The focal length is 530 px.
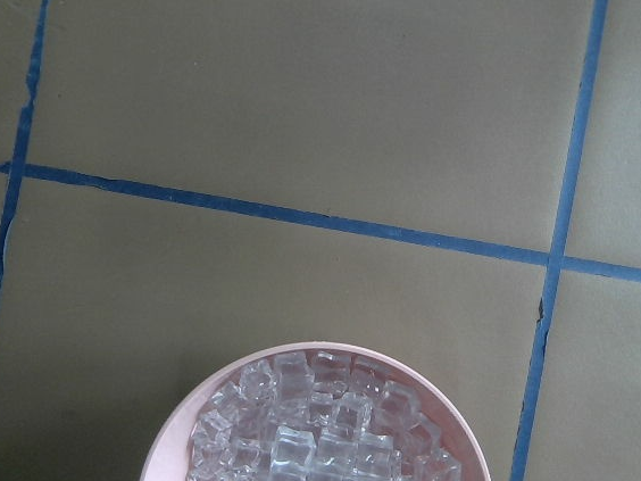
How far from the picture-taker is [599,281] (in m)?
0.389

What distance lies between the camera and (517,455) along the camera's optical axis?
39.1cm

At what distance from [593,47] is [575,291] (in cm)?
18.3

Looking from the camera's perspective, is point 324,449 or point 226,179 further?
point 226,179

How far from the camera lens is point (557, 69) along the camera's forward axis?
1.275ft

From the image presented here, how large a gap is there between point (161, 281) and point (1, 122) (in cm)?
16.7

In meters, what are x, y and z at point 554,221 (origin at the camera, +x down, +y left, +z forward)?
(-0.014, -0.175, 0.389)

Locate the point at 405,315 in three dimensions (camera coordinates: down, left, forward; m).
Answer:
(0.056, -0.063, 0.391)

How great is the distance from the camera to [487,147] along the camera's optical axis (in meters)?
0.389

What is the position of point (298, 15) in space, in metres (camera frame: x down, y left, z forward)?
(-0.167, 0.016, 0.391)

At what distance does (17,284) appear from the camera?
1.294 feet

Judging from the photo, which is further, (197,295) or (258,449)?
(197,295)

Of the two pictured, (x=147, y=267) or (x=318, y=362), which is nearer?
(x=318, y=362)

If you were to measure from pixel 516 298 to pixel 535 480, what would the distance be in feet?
0.454

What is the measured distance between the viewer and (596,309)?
390 millimetres

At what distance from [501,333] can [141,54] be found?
0.339 metres

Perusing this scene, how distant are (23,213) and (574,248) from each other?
0.411 meters

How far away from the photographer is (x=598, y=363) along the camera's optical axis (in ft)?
1.279

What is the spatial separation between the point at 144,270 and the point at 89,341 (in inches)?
2.66

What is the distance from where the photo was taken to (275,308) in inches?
15.42

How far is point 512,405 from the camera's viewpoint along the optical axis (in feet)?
1.281
